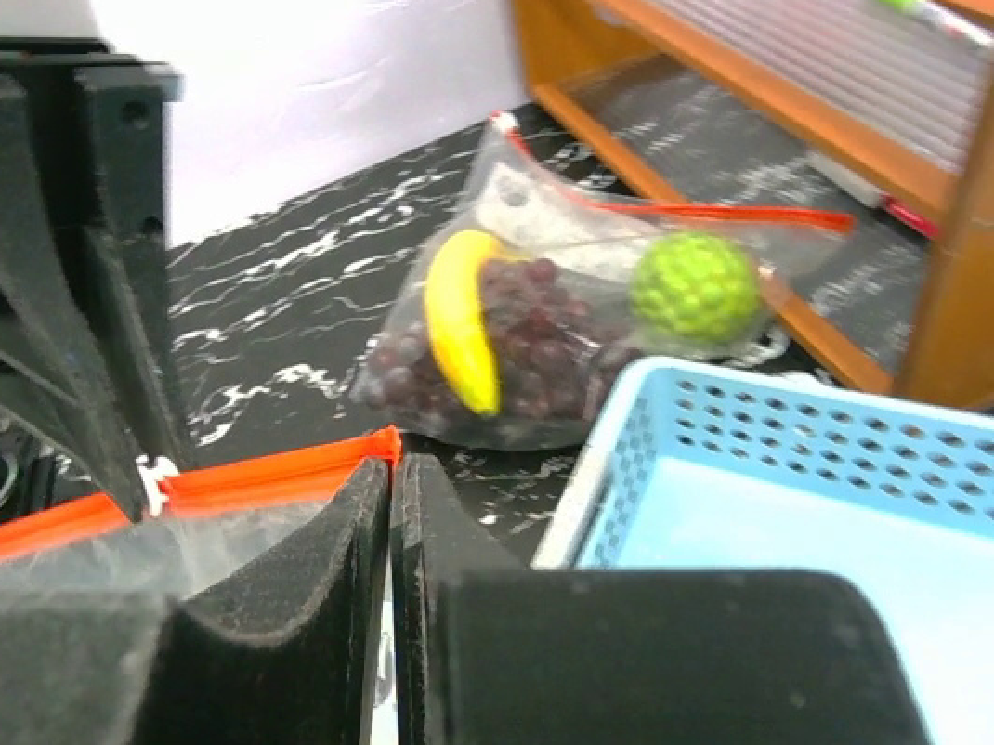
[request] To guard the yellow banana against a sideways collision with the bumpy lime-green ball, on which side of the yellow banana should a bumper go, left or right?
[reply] Right
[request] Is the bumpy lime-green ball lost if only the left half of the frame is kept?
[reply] Yes
